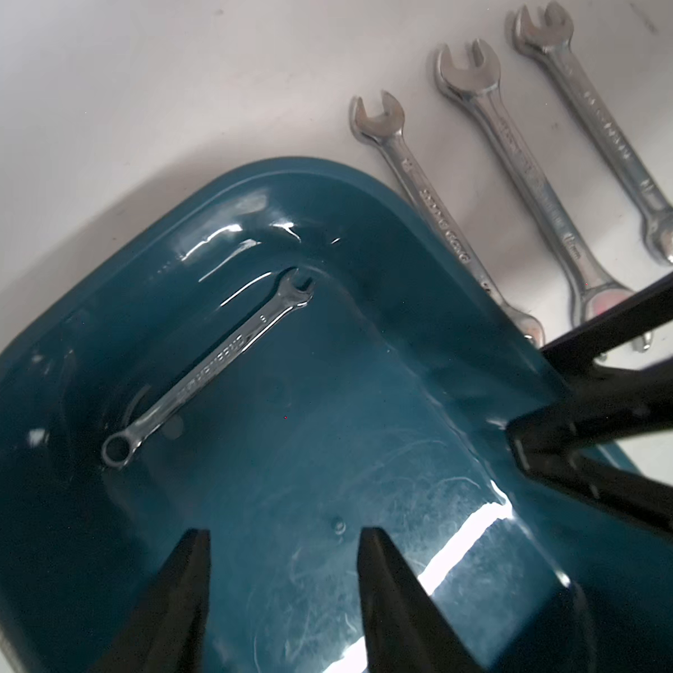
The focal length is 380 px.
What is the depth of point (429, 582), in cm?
16.4
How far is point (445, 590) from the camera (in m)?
0.163
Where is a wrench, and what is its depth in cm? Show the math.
Position in the image: (207, 367)
Edge pixels: (105, 466), (307, 277)
Span in the image = √((307 - 105)² + (466 - 277)²) = 277 px
True span ≈ 12.0 cm
Distance = focal length × true span / span in the image = 380 × 12.0 / 277 = 16.5 cm
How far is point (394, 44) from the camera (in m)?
0.200
